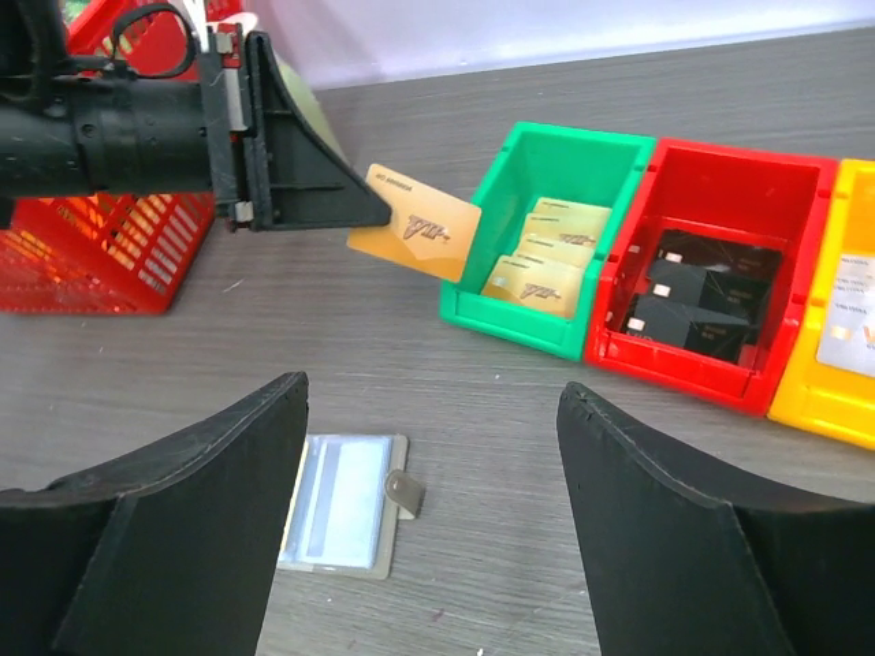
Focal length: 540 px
> Give the coordinates of the yellow-orange credit card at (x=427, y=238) relative to where the fingertips meet when the gripper is closed, in centimetres, camera axes x right, y down, z forward.
[-0.5, -7.4, 18.9]
